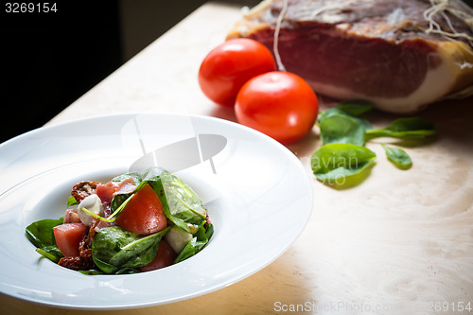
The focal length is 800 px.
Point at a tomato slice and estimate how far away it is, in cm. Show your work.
Location: (143, 213)
Edges: (127, 230), (158, 197)
Size in the image = sqrt((158 - 127)^2 + (230 - 197)^2) = 45 px
Real size ≈ 3.2 cm
Depth = focal length * real size / size in the image = 800 * 3.2 / 45 = 56.9 cm
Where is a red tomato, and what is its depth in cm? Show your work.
Location: (277, 106)
Edges: (236, 96), (316, 115)
Size in the image = sqrt((316 - 236)^2 + (115 - 96)^2) = 82 px
Real size ≈ 8.1 cm
Depth = focal length * real size / size in the image = 800 * 8.1 / 82 = 79.0 cm
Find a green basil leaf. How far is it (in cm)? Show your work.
Location: (171, 197)
Edges: (133, 172), (203, 220)
Size in the image = sqrt((203 - 133)^2 + (220 - 172)^2) = 85 px
Real size ≈ 6.2 cm
Depth = focal length * real size / size in the image = 800 * 6.2 / 85 = 58.4 cm
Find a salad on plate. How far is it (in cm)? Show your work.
Location: (126, 224)
Edges: (29, 239), (205, 213)
Size in the image = sqrt((205 - 29)^2 + (239 - 213)^2) = 178 px
Real size ≈ 12.8 cm
Depth = focal length * real size / size in the image = 800 * 12.8 / 178 = 57.5 cm
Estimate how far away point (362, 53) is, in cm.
89.0
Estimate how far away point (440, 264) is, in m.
0.619
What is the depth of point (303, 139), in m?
0.821
